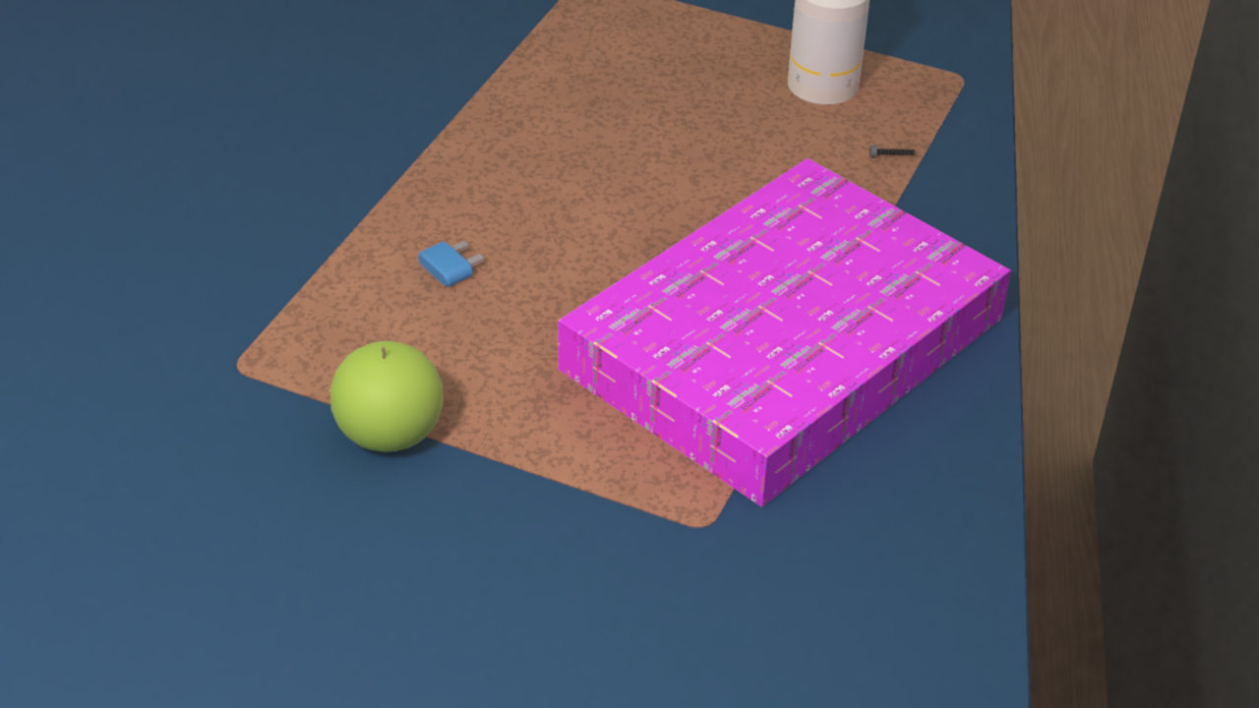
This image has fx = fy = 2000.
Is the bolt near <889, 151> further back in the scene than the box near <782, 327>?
Yes
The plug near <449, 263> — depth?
1.65 m
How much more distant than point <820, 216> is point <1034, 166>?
1.40 m
